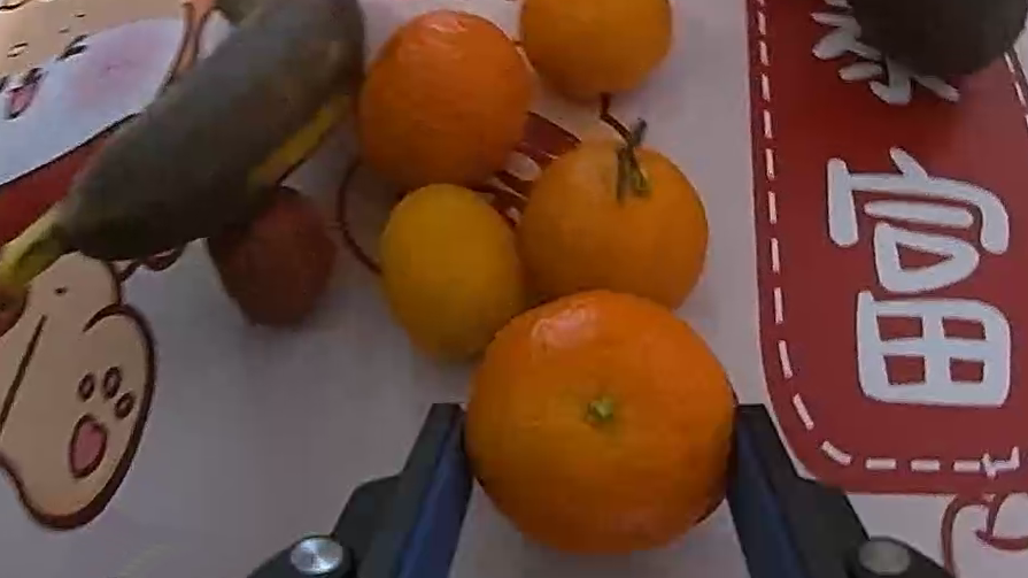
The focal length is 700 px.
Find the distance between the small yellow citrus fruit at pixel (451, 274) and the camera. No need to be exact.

0.14 m

